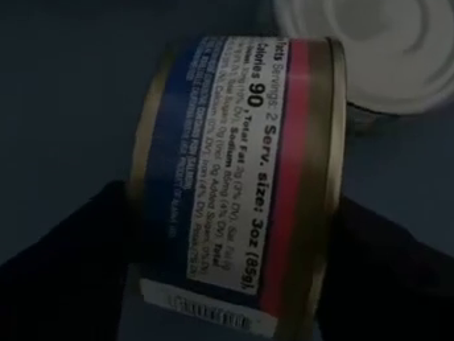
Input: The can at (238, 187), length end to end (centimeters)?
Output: That's around 6.5 cm.
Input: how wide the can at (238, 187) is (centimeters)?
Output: roughly 4.2 cm
